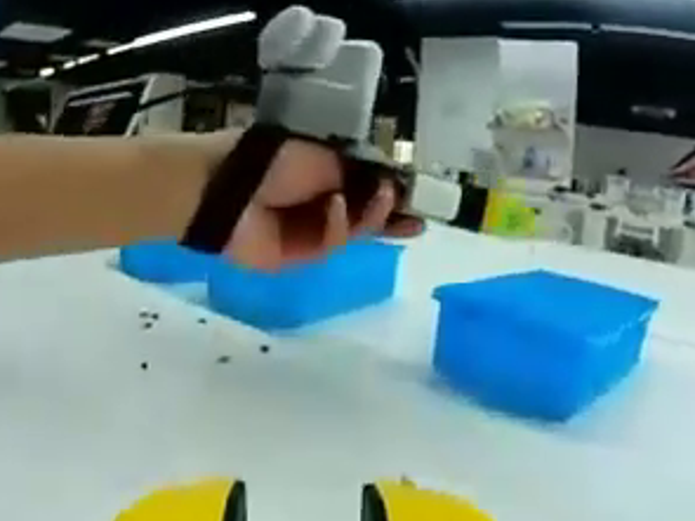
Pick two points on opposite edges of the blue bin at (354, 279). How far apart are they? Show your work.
Actual size ≈ 18.1 cm
Edge pixels: (211, 302), (397, 273)
Size in pixels = √((397 - 211)² + (302 - 273)²) = 188 px
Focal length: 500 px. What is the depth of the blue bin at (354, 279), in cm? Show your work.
Distance = focal length · actual size / size in pixels = 500 · 18.1 / 188 = 48.1 cm
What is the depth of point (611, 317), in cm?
35.6
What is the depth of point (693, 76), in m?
3.806
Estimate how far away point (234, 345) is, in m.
0.348
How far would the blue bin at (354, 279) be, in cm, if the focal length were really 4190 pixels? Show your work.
Distance = focal length · actual size / size in pixels = 4190 · 18.1 / 188 = 403.4 cm
